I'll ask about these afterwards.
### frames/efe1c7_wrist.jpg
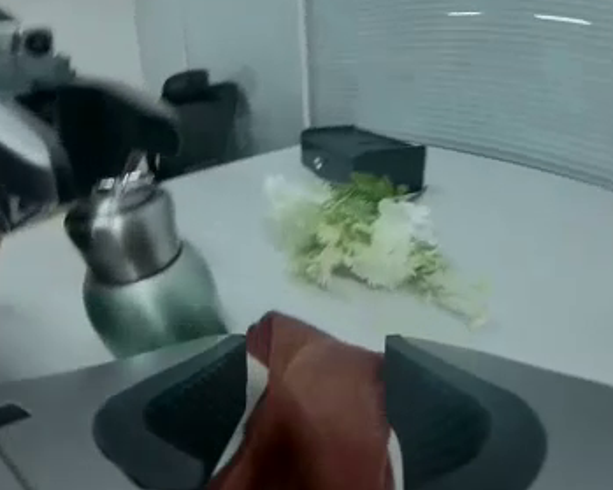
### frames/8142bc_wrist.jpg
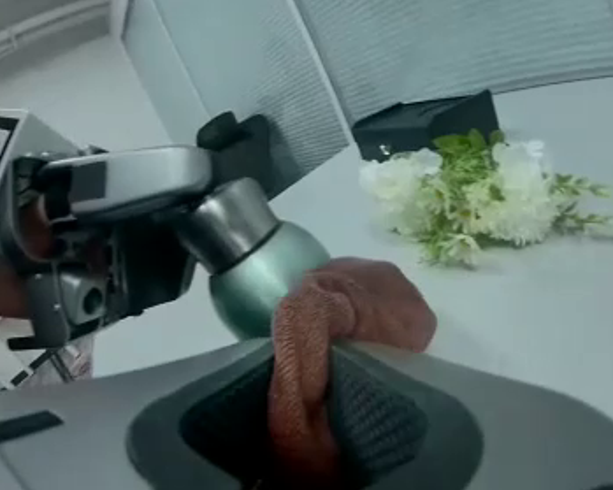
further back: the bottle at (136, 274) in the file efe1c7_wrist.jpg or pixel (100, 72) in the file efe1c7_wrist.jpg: pixel (100, 72) in the file efe1c7_wrist.jpg
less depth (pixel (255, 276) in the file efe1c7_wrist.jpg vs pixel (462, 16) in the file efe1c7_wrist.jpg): pixel (255, 276) in the file efe1c7_wrist.jpg
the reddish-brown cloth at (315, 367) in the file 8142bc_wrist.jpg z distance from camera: 9.9 cm
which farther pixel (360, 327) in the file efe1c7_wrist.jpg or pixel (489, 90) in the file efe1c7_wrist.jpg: pixel (489, 90) in the file efe1c7_wrist.jpg
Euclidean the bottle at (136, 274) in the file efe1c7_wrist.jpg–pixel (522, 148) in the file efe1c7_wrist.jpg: 86.4 cm
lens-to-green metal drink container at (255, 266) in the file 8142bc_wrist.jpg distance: 12.8 cm
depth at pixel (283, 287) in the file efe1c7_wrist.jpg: 25.4 cm
